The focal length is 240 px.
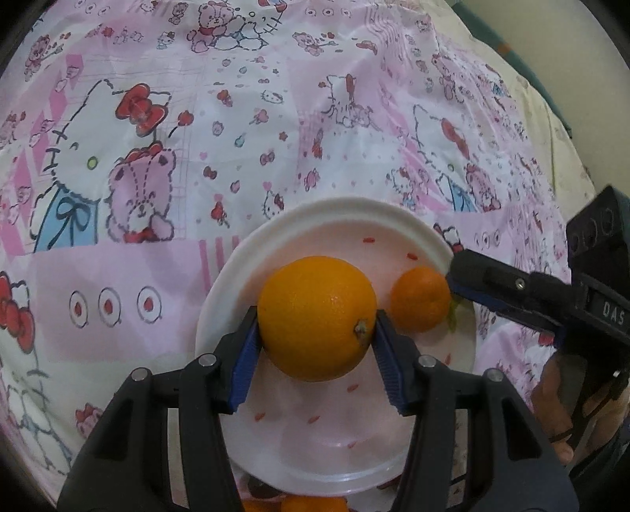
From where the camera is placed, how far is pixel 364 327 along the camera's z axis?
0.09m

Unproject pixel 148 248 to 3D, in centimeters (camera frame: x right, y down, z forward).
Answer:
(-8.8, -0.2, 10.6)

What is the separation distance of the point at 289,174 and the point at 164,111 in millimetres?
99

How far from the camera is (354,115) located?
0.613 feet

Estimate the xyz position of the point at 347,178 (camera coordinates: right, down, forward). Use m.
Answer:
(0.023, -0.055, 0.173)

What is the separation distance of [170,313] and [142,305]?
0.052 ft

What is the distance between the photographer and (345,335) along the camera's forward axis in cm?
8.8

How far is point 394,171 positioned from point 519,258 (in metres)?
0.23

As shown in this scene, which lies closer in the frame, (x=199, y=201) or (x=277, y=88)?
(x=199, y=201)

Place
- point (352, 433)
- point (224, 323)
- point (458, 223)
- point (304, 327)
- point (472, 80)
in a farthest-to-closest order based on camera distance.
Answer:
point (472, 80), point (458, 223), point (352, 433), point (224, 323), point (304, 327)

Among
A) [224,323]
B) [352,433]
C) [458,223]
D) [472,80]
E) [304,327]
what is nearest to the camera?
[304,327]

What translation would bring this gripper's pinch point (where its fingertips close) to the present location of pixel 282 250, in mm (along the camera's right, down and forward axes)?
(-18, -36, 0)

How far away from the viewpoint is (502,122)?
0.38 meters

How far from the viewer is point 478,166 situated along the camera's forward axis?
0.24m

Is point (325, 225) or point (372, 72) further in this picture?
point (372, 72)

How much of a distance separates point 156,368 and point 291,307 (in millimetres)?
82

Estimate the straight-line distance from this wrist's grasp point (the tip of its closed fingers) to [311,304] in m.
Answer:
0.05

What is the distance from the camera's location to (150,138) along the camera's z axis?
0.11m

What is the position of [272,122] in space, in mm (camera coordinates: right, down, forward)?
(-29, -85, 141)

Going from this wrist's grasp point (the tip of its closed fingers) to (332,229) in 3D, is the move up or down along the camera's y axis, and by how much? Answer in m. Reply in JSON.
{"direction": "up", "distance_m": 0.049}

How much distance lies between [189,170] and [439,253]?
180mm

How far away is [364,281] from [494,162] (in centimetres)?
29.8

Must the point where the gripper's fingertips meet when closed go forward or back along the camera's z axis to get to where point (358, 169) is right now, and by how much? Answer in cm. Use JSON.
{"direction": "forward", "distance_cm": 4.6}

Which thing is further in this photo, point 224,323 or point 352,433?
point 352,433

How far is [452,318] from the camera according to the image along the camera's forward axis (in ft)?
0.55

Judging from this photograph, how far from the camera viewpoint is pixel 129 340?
8.9cm

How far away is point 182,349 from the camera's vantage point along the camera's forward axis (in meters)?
0.10
